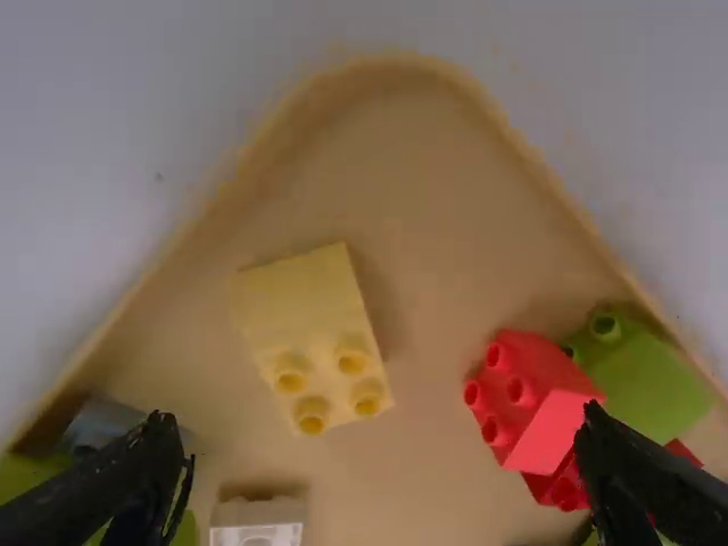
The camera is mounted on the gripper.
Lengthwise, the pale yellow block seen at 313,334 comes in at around 0.050 m.
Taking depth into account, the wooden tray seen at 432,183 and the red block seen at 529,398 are 0.066 m apart.
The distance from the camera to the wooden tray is 0.121 m.
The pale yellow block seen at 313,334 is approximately 0.031 m in width.
